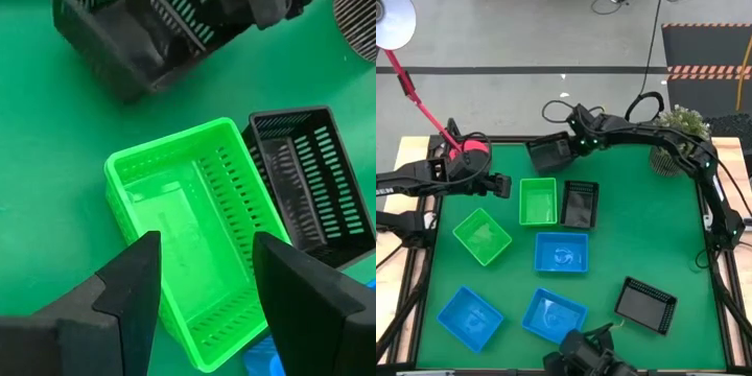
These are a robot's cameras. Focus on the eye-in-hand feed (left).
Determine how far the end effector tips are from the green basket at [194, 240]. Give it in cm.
18.8 cm.
